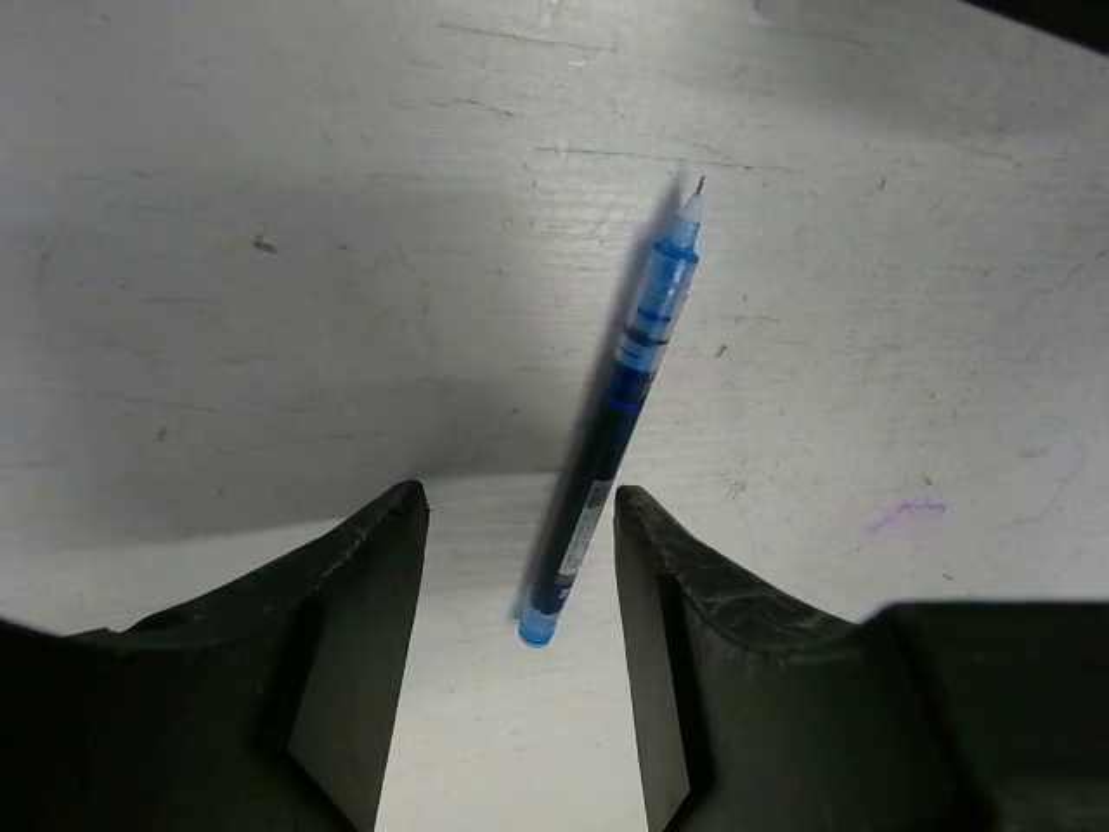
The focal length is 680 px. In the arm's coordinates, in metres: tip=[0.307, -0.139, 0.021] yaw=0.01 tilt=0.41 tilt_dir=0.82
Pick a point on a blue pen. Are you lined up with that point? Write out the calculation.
Blue pen: pixel (671, 264)
Going straight down, the gripper lands at: (508, 476)
Gap right in the image ≈ 0.031 m
Gap up in the image ≈ 0.051 m
Image right, in the arm's axes = (cos(yaw), sin(yaw)) = (cos(0.01), sin(0.01)) = (1.000, 0.010)
Image up, in the arm's axes = (-sin(yaw), cos(yaw)) = (-0.010, 1.000)
Move = gap right × image right + gap up × image up = 0.031 × (1.000, 0.010) + 0.051 × (-0.010, 1.000) = (0.030, 0.051) m
Goal = tip + move = (0.307, -0.139) + (0.030, 0.051) = (0.337, -0.088) m
Length of the move = √(0.030² + 0.051²) = 0.059 m
Lined up (within 0.02 m)? 0.059 ≥ 0.02, so no
